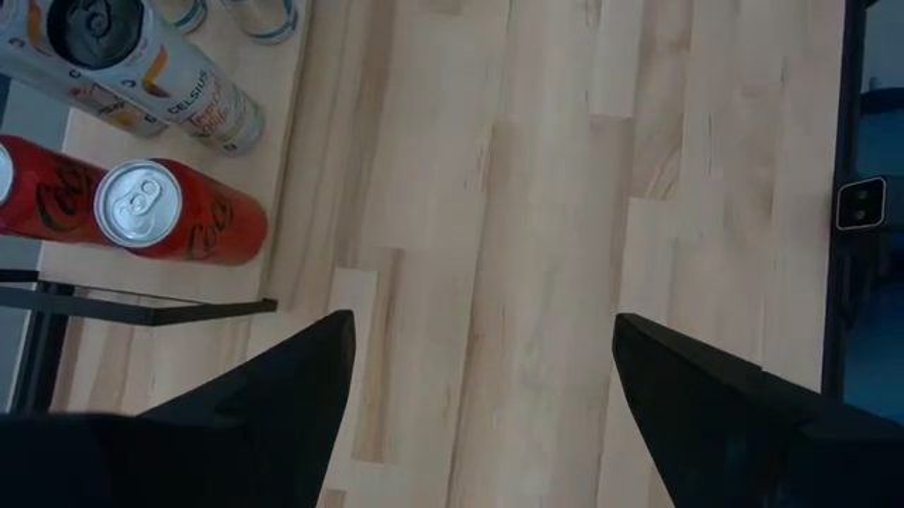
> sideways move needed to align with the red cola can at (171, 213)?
18.1 centimetres left
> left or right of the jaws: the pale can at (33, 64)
Left
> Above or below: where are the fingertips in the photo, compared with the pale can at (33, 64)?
Below
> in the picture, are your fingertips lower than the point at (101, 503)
No
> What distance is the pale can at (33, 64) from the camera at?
28.1 centimetres
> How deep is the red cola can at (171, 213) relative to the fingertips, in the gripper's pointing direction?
16.8 centimetres
